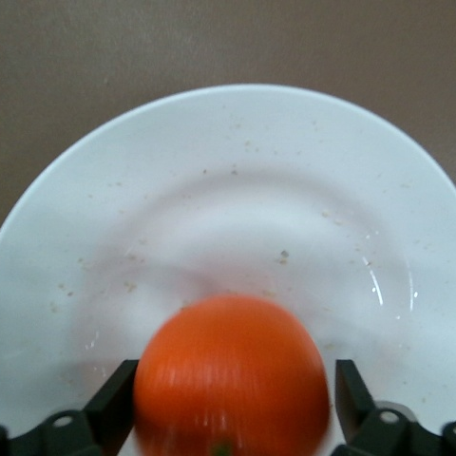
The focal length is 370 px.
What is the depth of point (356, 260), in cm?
17.5
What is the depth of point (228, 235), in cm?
17.2
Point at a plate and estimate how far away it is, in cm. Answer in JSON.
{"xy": [285, 195], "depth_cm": 16.8}
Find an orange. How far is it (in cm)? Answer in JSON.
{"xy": [231, 382], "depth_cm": 11.7}
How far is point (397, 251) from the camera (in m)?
0.166
